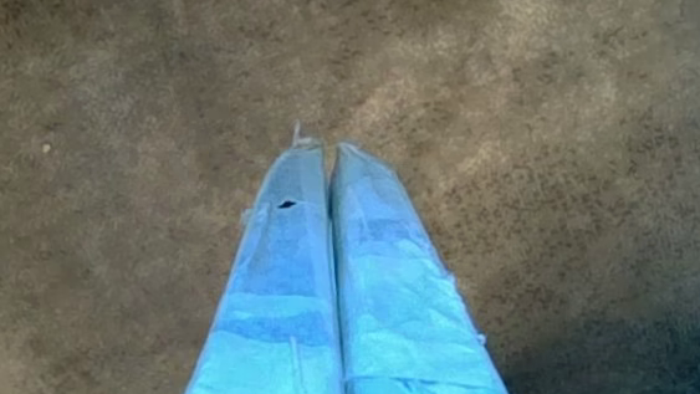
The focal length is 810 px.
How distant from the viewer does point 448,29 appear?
46.8 cm

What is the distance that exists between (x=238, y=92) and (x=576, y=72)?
195 mm

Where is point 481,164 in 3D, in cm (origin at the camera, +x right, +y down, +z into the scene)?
(7.6, -1.9, 49.3)

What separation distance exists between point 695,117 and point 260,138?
0.255 m

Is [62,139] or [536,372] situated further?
[536,372]

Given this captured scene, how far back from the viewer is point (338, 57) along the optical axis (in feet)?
1.526

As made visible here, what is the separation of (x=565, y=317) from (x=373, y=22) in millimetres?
223

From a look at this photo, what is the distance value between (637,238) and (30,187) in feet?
1.220

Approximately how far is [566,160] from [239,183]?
0.195m

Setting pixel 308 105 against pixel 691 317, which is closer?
pixel 308 105

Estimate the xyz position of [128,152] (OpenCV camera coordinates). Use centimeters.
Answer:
(-13.3, -2.7, 46.7)

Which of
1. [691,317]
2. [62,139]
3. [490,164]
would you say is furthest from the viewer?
[691,317]

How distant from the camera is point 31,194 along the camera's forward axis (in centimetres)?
46.8

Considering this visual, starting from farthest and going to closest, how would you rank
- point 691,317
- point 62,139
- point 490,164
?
point 691,317, point 490,164, point 62,139

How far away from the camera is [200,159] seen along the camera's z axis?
0.473 metres

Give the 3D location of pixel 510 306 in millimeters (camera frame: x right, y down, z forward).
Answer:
(98, 69, 522)

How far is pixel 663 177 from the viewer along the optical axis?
0.507 metres

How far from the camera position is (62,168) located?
1.528 feet

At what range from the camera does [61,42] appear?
0.445 metres

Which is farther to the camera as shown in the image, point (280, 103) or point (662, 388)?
point (662, 388)

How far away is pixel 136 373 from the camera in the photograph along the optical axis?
50.9cm

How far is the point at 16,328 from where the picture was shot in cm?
49.2

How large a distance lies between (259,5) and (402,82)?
93 millimetres
